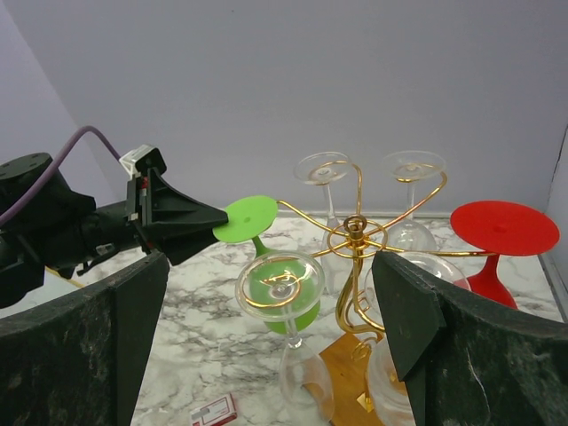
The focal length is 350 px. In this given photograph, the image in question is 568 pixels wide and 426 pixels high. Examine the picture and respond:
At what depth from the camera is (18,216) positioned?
0.326m

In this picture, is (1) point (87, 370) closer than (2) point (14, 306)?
Yes

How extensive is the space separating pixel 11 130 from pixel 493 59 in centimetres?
106.6

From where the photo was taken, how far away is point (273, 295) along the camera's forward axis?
26.9 cm

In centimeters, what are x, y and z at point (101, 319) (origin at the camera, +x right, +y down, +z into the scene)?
(-5.0, 2.8, 9.3)

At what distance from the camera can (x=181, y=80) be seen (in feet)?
2.700

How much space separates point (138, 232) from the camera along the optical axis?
0.352 metres

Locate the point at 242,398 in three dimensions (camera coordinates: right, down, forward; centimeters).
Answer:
(-6.9, 29.4, 55.7)

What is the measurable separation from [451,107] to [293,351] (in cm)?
60.7

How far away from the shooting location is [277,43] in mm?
713

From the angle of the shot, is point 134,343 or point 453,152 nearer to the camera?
point 134,343

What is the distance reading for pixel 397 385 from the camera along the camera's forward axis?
30.1 cm

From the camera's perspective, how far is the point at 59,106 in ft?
3.127

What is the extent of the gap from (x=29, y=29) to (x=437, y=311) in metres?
1.116

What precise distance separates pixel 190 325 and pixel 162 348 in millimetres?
65

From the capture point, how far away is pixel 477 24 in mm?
603

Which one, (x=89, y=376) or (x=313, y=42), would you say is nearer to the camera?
(x=89, y=376)
